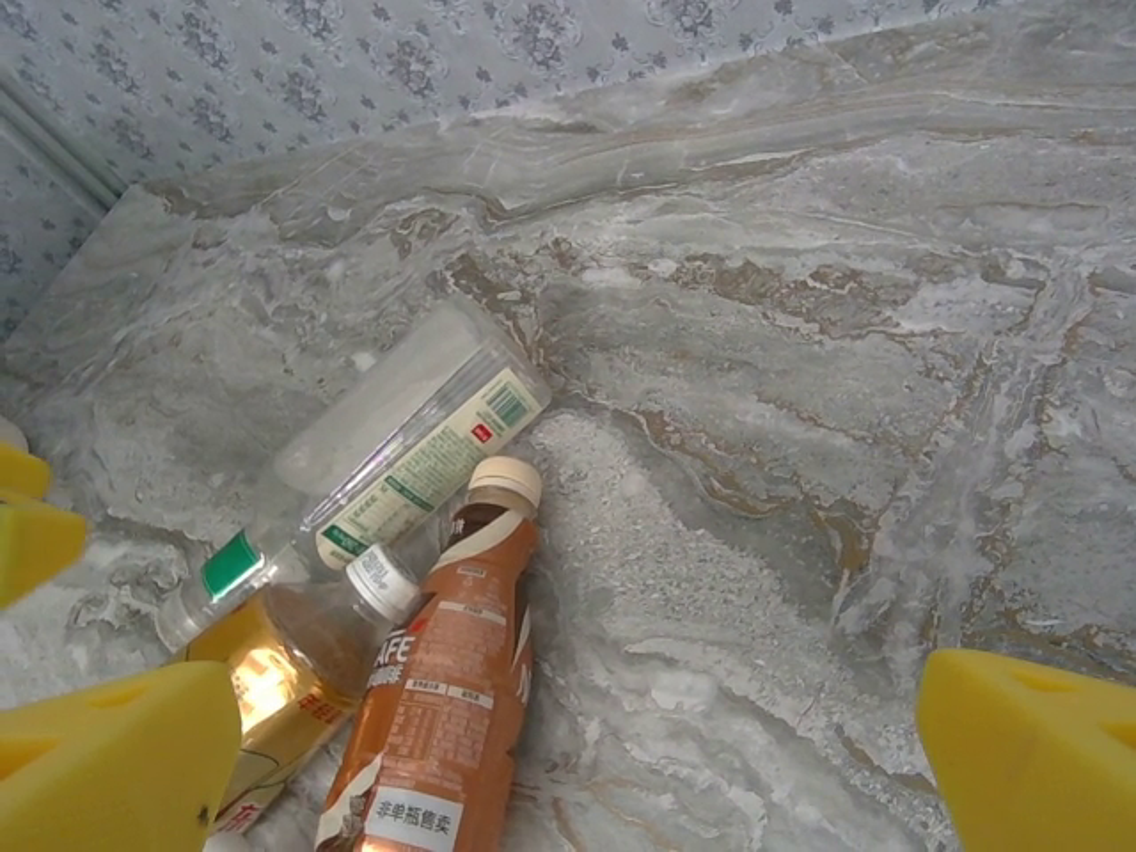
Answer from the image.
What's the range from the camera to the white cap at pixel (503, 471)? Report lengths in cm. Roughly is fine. I'd estimate 31 cm.
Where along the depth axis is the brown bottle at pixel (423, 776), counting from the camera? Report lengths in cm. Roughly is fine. 21 cm or so.
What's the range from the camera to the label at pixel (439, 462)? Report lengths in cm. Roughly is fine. 32 cm.
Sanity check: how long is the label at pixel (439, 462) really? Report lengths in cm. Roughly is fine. Looks like 12 cm.
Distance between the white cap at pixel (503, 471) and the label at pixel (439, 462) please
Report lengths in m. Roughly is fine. Best guess: 0.04 m.
